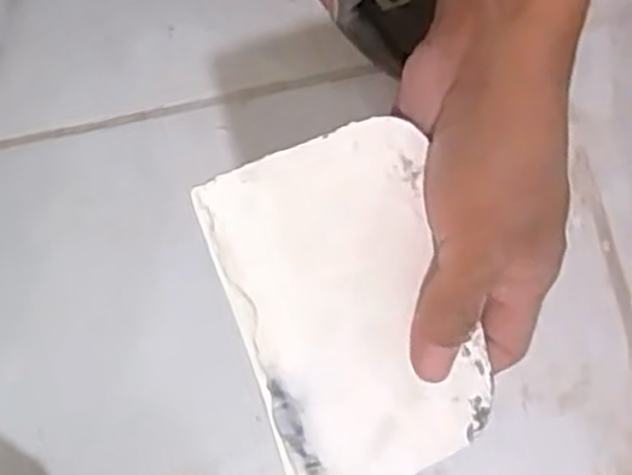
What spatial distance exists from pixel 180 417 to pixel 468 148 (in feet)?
0.824

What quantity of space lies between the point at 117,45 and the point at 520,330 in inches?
12.31

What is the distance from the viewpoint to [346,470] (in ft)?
1.037

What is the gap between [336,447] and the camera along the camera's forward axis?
0.313 metres

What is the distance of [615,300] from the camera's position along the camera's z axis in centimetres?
46.9

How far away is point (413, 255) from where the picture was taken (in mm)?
308

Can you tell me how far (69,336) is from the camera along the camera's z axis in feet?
1.496

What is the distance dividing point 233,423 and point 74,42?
0.256m

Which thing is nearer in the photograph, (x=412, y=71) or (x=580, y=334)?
(x=412, y=71)

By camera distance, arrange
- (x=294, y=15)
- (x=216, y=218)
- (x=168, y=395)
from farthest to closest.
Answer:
(x=294, y=15), (x=168, y=395), (x=216, y=218)

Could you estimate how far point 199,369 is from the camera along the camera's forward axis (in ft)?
1.507

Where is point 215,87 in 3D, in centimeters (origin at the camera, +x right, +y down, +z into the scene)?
(-6.1, -9.1, 49.3)

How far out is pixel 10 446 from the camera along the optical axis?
0.442 meters

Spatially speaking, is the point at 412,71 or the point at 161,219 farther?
the point at 161,219

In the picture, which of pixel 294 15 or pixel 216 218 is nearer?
pixel 216 218

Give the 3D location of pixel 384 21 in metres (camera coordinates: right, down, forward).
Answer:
(0.039, -0.122, 0.466)

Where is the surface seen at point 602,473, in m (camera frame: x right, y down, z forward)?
(0.155, 0.128, 0.446)

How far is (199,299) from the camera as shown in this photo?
467 millimetres

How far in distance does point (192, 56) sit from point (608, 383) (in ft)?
1.013

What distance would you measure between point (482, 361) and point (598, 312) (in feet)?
0.541

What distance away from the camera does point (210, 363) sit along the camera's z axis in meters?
0.460

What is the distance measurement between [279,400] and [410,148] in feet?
0.344

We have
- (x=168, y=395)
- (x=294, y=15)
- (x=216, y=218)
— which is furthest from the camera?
(x=294, y=15)
